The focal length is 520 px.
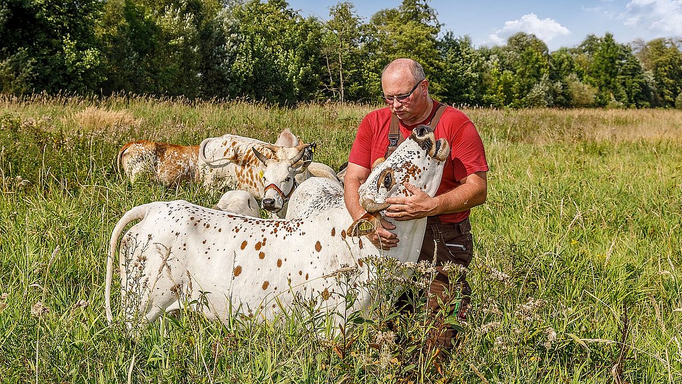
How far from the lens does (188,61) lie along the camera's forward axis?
34.9 m

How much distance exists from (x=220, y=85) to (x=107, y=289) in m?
35.3

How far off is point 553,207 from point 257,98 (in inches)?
1291

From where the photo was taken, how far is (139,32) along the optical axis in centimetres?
3275

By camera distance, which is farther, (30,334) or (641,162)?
(641,162)

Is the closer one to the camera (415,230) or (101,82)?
(415,230)

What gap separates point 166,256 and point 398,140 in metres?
1.66

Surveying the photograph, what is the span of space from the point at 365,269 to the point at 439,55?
147 ft

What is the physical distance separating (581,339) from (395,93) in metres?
1.83

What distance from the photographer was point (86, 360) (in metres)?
2.71

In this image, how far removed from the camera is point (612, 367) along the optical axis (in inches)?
115

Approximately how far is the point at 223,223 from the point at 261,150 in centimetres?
373

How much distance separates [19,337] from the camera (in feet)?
9.21

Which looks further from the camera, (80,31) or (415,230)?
(80,31)

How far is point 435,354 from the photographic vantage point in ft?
8.11

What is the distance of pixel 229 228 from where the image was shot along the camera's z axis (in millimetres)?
3375

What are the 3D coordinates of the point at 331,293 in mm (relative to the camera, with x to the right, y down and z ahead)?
(-51, 521, 2678)

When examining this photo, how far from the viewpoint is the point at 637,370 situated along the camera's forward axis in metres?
3.16

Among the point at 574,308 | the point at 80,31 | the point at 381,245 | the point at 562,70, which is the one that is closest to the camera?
the point at 381,245

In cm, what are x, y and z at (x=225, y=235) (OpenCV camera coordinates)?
(-73, 28, 333)

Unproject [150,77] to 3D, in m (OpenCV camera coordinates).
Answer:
(-11.98, -7.18, 32.88)

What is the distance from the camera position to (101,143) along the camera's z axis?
7.67 metres

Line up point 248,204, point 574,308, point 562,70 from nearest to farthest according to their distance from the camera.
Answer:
point 574,308, point 248,204, point 562,70
